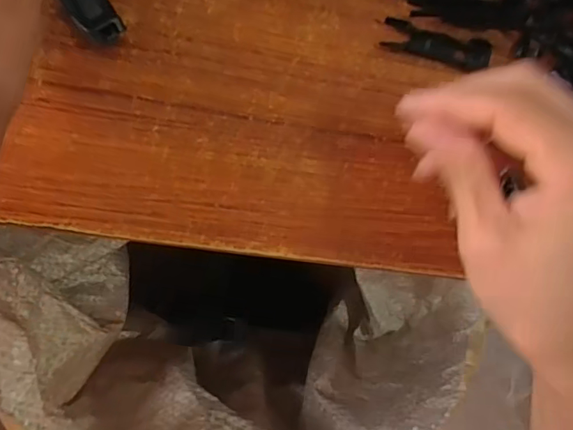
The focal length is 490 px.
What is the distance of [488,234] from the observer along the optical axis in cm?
17.9

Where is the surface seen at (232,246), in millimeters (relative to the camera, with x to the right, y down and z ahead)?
(-26, 15, 233)

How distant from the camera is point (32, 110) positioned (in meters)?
0.217

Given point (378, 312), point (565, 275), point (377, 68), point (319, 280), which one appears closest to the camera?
point (565, 275)

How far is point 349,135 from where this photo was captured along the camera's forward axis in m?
0.244

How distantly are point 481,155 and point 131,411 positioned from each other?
25.1cm

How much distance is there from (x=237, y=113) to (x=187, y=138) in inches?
1.03

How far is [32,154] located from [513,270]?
0.202 metres

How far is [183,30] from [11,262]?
0.163 m

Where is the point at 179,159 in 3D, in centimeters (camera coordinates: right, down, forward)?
(-5.0, -2.6, 22.9)

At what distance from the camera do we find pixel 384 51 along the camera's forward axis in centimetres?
24.6

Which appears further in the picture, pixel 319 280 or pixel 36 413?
pixel 319 280

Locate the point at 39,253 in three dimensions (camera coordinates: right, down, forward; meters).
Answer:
(-0.156, 0.024, 0.311)

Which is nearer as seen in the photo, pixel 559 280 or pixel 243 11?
pixel 559 280

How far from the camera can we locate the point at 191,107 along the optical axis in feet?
0.753

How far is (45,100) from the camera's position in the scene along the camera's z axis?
218mm

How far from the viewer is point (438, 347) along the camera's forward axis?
0.365 metres

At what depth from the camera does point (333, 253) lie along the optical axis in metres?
0.240

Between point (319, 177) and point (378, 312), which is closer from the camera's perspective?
point (319, 177)

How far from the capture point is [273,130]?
235 mm

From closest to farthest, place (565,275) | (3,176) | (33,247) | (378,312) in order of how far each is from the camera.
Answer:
(565,275) → (3,176) → (33,247) → (378,312)

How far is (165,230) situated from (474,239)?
0.134 m

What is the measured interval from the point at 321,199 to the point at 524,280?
0.100 metres
